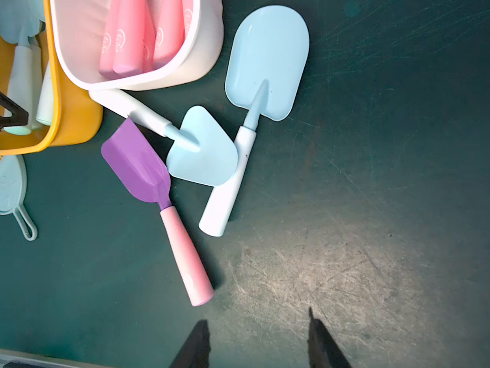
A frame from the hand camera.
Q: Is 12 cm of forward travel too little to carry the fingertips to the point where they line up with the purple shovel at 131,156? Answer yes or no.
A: yes
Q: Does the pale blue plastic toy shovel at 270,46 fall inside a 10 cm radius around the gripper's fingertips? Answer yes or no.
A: no
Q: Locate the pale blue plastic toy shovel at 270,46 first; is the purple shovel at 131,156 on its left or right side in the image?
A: left
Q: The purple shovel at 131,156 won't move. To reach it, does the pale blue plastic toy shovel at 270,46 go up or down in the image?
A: down
